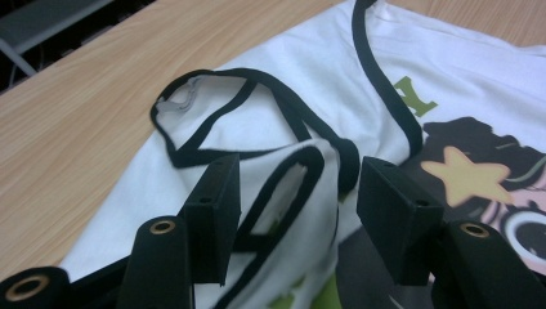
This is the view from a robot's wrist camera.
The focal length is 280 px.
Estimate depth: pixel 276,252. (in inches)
Close to 3.8 in.

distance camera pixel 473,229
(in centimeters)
It's 6.6 cm away.

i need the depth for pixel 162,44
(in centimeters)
Looks like 25.8 cm.

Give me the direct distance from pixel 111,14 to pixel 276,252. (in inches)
About 81.0 in, straight-line.

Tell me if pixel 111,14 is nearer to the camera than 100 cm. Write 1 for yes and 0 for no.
0

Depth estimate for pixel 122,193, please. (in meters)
Estimated at 0.160 m.

